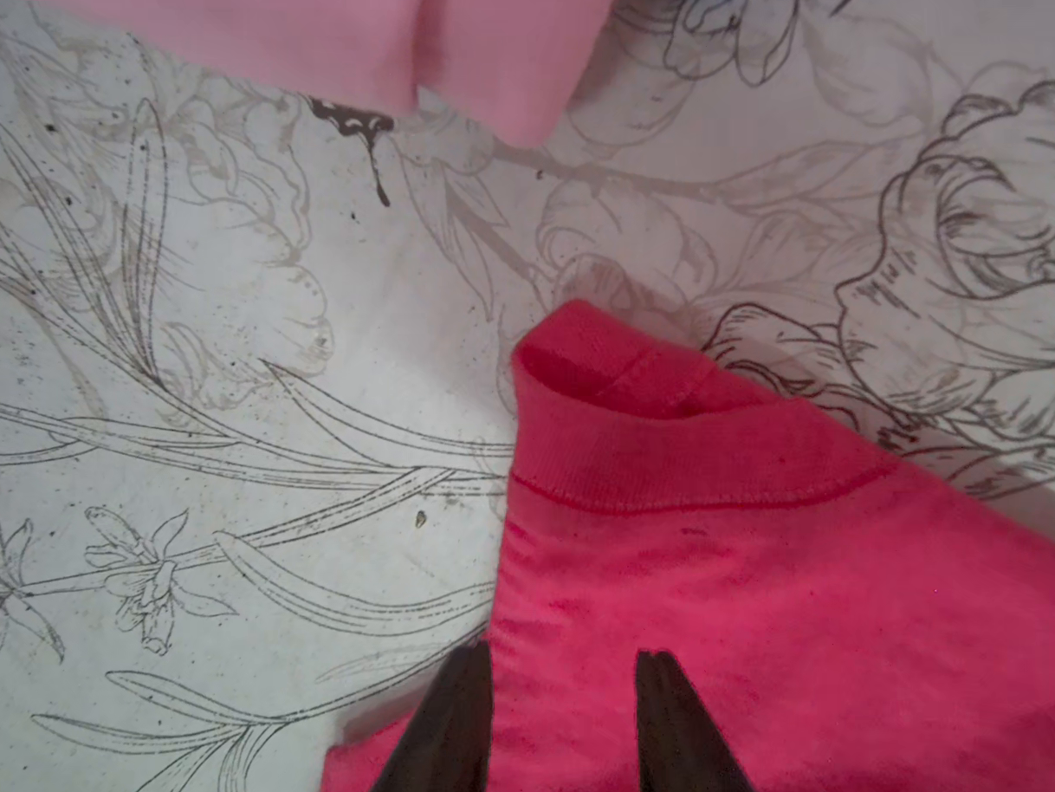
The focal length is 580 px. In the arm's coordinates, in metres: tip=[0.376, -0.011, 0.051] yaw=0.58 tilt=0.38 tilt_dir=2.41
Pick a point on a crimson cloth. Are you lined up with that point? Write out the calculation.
Crimson cloth: at (975, 713)
Going straight down, the gripper lands at: (582, 598)
Error right in the picture ≈ 0.082 m
Error up in the picture ≈ -0.024 m
Picture right, in the arm's axes = (cos(yaw), sin(yaw)) = (cos(0.58), sin(0.58)) = (0.836, 0.548)
Picture up, in the arm's axes = (-sin(yaw), cos(yaw)) = (-0.548, 0.836)
Move = error right * picture right + error up * picture up = 0.082 * (0.836, 0.548) + (-0.024) * (-0.548, 0.836) = (0.082, 0.025) m
New position = tip + move = (0.376, -0.011) + (0.082, 0.025) = (0.458, 0.014) m
Distance to move = sqrt(0.082^2 + 0.025^2) = 0.086 m
Lined up (within 0.02 m)? 0.086 >= 0.02, so no
